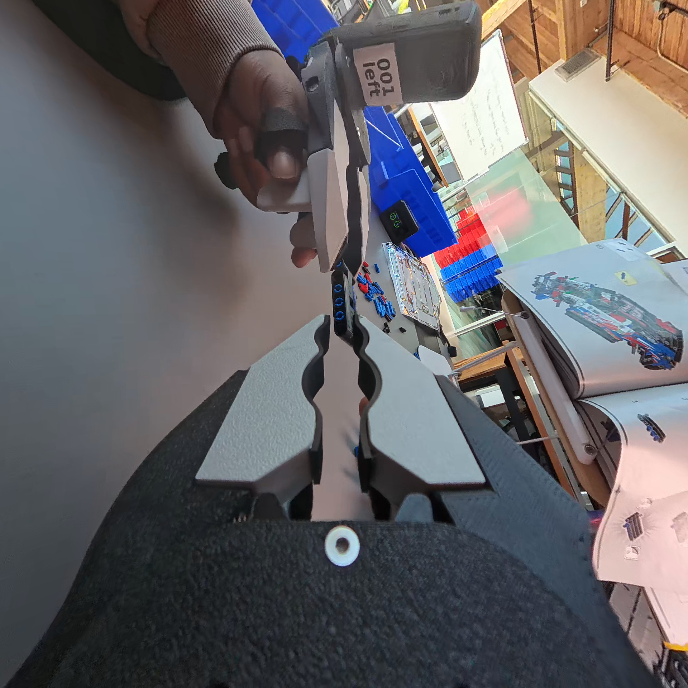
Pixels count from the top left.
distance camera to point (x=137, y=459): 13.1 cm
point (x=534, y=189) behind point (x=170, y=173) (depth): 413.1 cm
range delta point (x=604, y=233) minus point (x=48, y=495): 391.7 cm
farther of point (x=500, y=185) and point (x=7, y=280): point (x=500, y=185)
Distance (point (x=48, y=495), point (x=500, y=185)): 592.6 cm
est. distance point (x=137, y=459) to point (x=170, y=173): 19.5 cm
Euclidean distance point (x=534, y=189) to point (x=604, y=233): 114.0 cm
